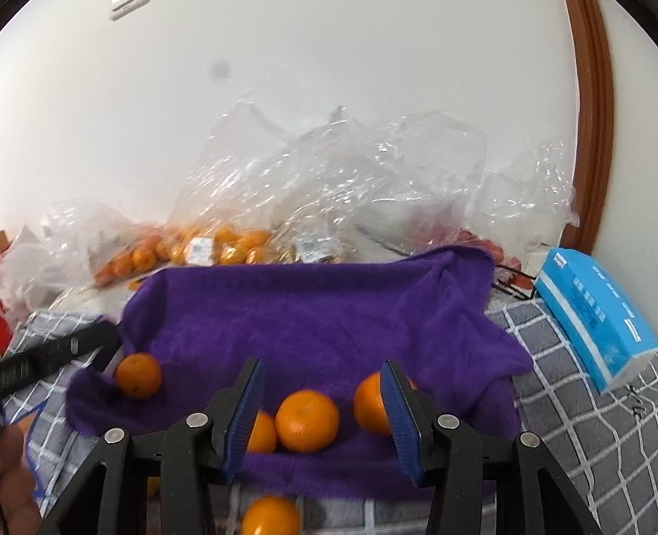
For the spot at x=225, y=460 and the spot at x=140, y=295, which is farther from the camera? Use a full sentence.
Given the spot at x=225, y=460 and the spot at x=140, y=295, the farther one from the lens is the spot at x=140, y=295.

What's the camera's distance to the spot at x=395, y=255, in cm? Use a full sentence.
The depth of the spot at x=395, y=255 is 33.2 cm.

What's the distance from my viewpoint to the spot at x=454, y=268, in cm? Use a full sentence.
The range from the camera to the spot at x=454, y=268 is 29.0 cm.

